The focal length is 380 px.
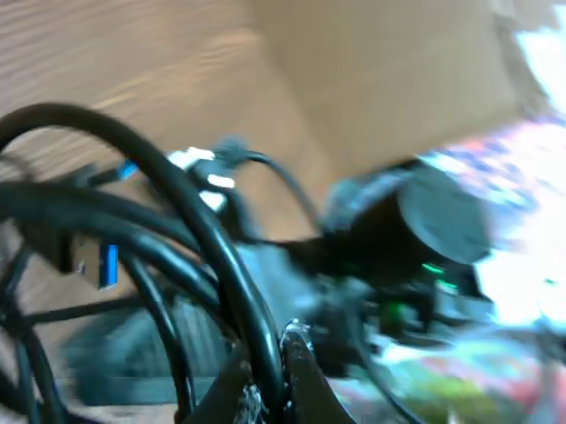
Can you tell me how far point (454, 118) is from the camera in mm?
845

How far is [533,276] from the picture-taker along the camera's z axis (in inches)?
12.80

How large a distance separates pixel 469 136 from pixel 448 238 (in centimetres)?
76.1

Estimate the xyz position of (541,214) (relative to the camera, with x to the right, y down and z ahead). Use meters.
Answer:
(0.625, 0.007, 0.927)

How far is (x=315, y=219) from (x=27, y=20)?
1.897ft

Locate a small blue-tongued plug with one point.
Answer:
(93, 252)

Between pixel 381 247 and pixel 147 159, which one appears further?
pixel 381 247

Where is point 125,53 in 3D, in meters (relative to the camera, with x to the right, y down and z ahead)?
(-0.200, -0.202, 0.482)

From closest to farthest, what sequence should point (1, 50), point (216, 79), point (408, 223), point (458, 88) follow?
point (408, 223) < point (1, 50) < point (216, 79) < point (458, 88)

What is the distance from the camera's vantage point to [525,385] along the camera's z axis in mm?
1267

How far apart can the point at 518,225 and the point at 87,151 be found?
978mm

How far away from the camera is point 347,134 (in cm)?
93.2

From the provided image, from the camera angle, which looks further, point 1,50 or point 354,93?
point 354,93

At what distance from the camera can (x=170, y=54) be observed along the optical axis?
55.7 centimetres

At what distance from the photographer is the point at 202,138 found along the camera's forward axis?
1.860 ft

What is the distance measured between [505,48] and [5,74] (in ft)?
2.689

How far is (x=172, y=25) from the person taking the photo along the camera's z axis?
0.582m

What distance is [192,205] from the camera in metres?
0.075
